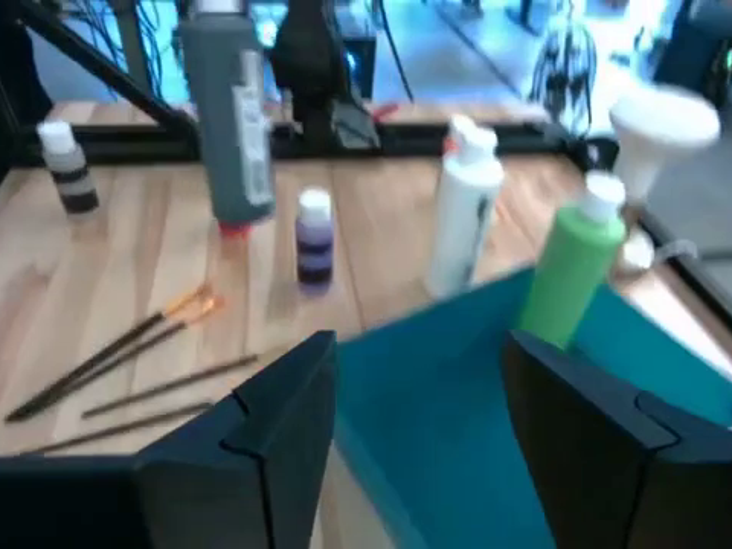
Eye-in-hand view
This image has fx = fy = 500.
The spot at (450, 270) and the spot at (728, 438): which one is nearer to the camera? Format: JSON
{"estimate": "spot at (728, 438)"}

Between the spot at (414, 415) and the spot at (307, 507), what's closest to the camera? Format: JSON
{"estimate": "spot at (307, 507)"}

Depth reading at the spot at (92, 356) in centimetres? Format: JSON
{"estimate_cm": 40.2}

